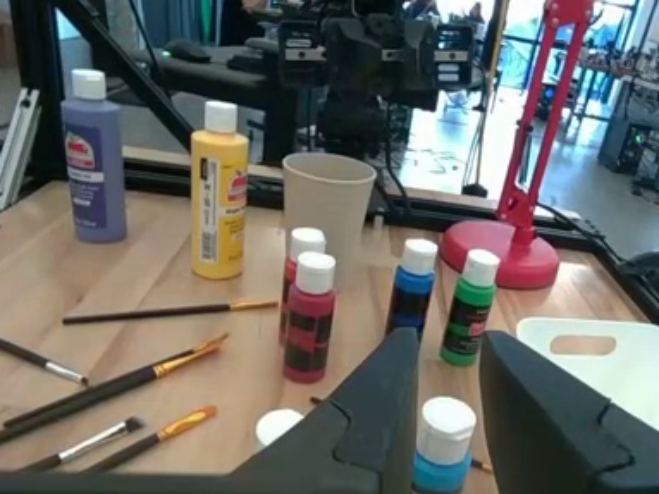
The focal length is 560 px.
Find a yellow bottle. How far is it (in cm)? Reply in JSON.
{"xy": [221, 145], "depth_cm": 48.1}
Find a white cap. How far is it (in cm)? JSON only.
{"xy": [449, 419], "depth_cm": 26.7}
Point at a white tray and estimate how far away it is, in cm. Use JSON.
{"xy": [656, 377], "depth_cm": 43.1}
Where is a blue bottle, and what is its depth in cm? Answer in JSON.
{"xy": [441, 460], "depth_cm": 26.8}
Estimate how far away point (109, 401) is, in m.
0.375
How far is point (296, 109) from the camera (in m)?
1.208
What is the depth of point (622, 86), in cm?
518.5
